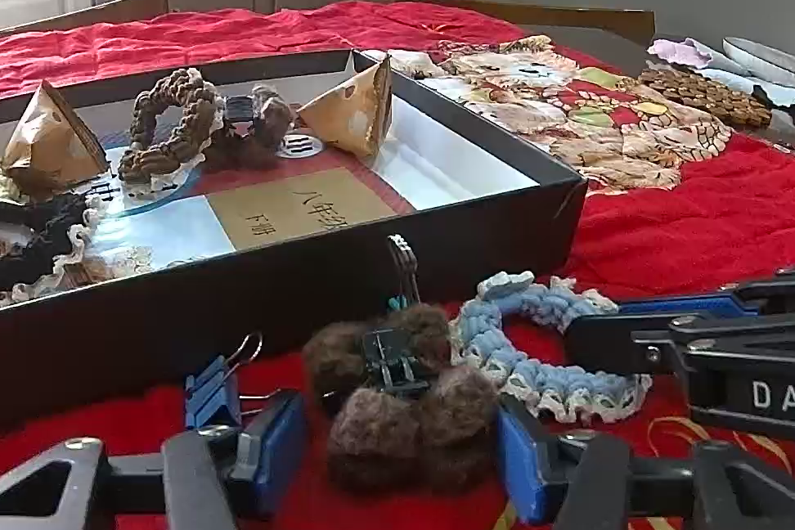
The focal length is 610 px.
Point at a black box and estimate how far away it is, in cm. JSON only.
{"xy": [117, 337], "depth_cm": 15.9}
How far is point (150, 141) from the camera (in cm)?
29.8
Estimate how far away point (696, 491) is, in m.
0.079
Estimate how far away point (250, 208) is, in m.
0.265
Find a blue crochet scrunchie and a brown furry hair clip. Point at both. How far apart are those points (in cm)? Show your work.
Blue crochet scrunchie: at (567, 393), depth: about 17.7 cm
Brown furry hair clip: at (416, 418), depth: about 14.0 cm
Difference across the image: about 4.7 cm
Depth difference = 17.7 - 14.0 = 3.7 cm
Distance = sqrt(difference across the image^2 + depth difference^2) = sqrt(4.7^2 + 3.7^2) = 6.0 cm
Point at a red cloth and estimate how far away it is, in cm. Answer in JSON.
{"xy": [753, 212], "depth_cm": 32.0}
